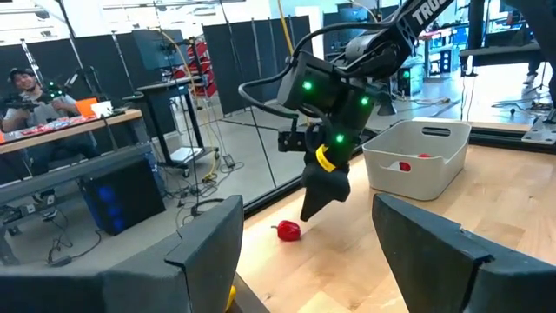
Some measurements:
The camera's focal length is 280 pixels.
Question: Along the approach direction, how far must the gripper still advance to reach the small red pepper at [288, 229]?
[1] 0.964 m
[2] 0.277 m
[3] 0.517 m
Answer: [2] 0.277 m

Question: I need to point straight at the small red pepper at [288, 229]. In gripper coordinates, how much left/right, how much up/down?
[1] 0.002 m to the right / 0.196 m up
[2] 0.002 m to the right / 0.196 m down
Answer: [2] 0.002 m to the right / 0.196 m down

